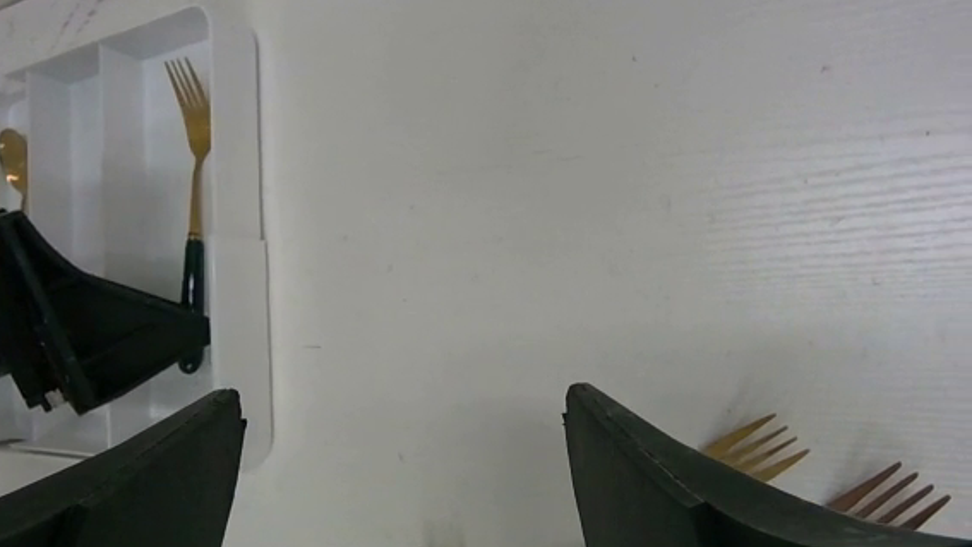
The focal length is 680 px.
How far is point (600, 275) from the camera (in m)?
0.309
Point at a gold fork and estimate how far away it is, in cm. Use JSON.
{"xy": [744, 455], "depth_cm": 27.9}
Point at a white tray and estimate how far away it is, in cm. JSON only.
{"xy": [98, 112], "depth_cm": 47.7}
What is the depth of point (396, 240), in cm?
36.1
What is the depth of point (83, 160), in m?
0.484
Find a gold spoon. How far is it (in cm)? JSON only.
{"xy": [9, 141], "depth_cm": 50.3}
